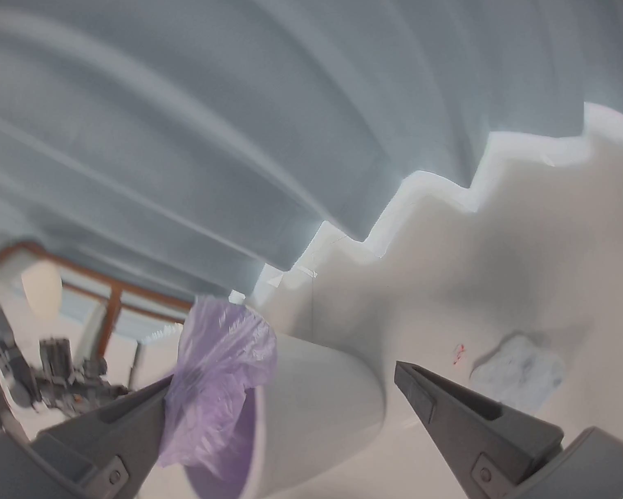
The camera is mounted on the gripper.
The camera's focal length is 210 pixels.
Say which is nearer to the lens: pixel (434, 115) or pixel (339, 144).
Answer: Pixel (434, 115) is in front.
Is pixel (239, 175) in excess of 50 cm from the lens? (yes/no)
Answer: no
what depth is pixel (334, 129) at
Answer: Approximately 29.4 cm.
Is pixel (171, 200) at less than 24 cm from the camera? (yes/no)
Answer: no
